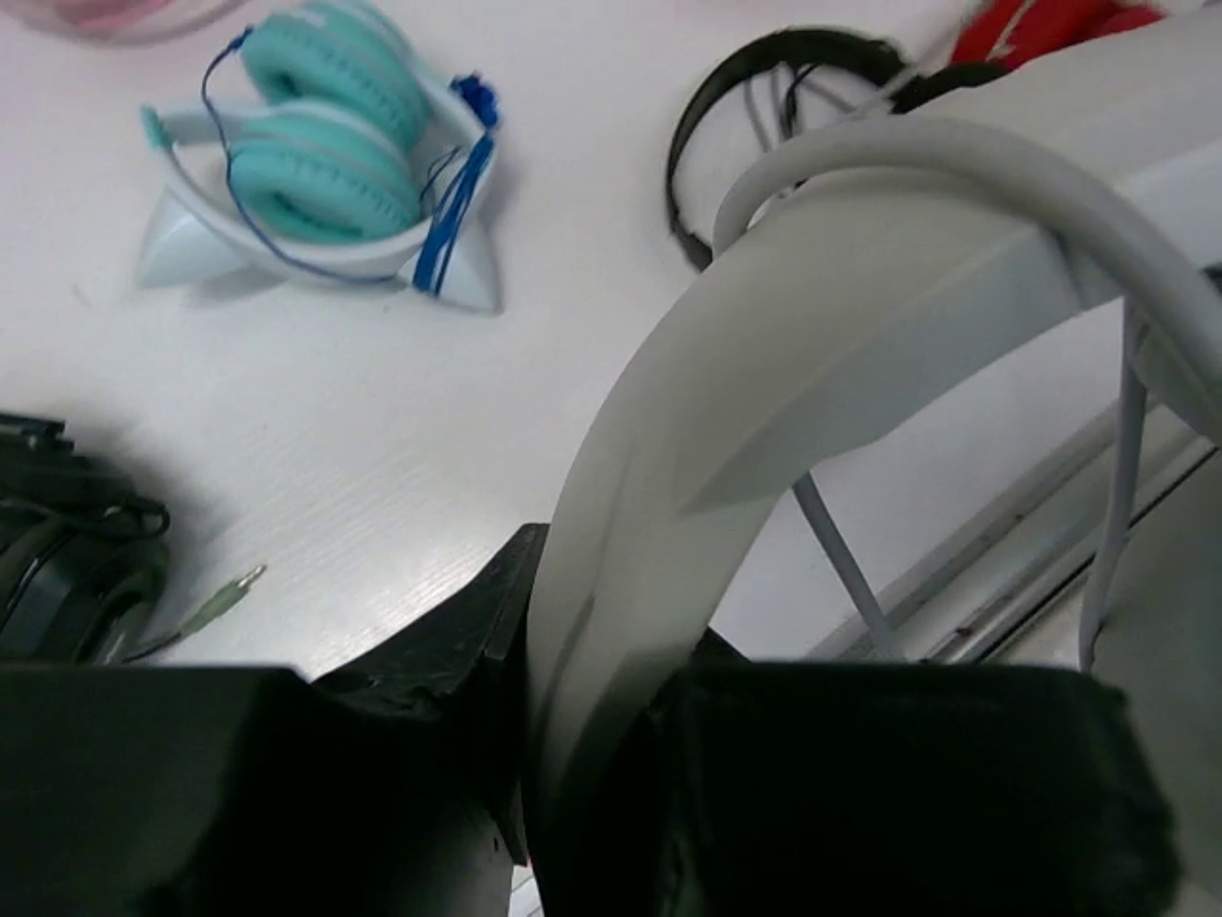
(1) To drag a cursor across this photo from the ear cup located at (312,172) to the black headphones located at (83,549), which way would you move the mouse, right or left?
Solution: Left
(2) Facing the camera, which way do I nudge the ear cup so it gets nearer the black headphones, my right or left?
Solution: Right
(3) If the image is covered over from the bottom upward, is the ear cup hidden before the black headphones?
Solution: No
